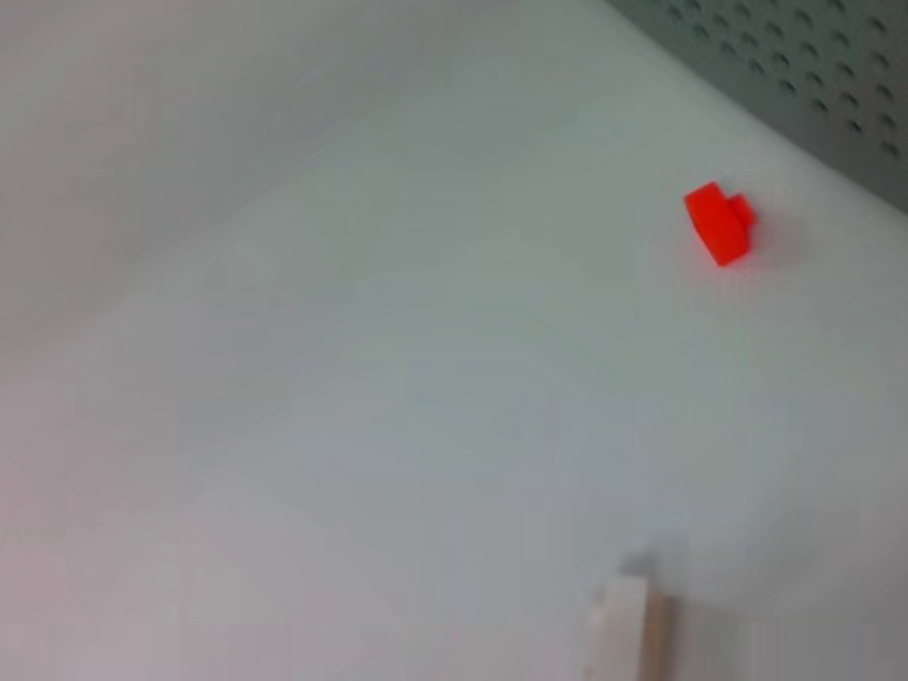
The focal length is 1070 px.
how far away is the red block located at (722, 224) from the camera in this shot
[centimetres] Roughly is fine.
28 centimetres.
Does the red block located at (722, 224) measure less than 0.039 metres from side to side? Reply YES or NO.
YES.
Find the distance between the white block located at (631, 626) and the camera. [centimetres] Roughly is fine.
24 centimetres.
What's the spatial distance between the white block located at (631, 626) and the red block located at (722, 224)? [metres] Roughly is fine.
0.10 metres.
